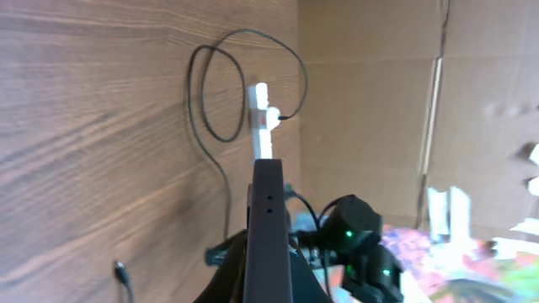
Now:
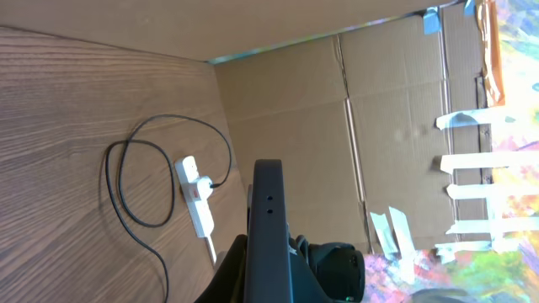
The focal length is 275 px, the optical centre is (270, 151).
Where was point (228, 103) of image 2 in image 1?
[304, 42]
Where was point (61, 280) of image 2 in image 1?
[145, 158]
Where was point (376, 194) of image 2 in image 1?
[442, 170]
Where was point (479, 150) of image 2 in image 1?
out of view
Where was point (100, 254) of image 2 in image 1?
[177, 148]
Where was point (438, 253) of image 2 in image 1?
[494, 247]
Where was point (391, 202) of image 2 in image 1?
[457, 182]
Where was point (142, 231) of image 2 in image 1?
[212, 141]
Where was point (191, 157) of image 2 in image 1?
[264, 85]
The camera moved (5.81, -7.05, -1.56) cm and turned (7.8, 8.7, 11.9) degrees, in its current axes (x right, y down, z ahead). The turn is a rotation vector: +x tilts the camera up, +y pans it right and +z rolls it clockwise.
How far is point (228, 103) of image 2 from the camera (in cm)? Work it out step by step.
Match in image 1: (304, 42)
Lens distortion: small
With the camera's turn undone = (304, 42) rotated by (-7.8, -8.7, -11.9) degrees = (243, 83)
Disparity in y = 83 − 103 = -20 px
Pixels from centre = 83 − 151 = -68 px
Depth = (focal length × move down − pixels from centre × move ahead) ÷ disparity = (275 × (-7.05) − (-68) × (-1.56)) ÷ (-20) = (-1938.75 − 106.08) ÷ (-20) = -2044.83 ÷ (-20) = 102.2 cm
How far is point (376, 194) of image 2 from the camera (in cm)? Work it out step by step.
Match in image 1: (442, 170)
Lens distortion: small
With the camera's turn undone = (442, 170) rotated by (-7.8, -8.7, -11.9) degrees = (394, 175)
Disparity in y = 175 − 194 = -19 px
Pixels from centre = 175 − 151 = 24 px
Depth = (focal length × move down − pixels from centre × move ahead) ÷ disparity = (275 × (-7.05) − 24 × (-1.56)) ÷ (-19) = (-1938.75 − (-37.44)) ÷ (-19) = -1901.31 ÷ (-19) = 100.1 cm
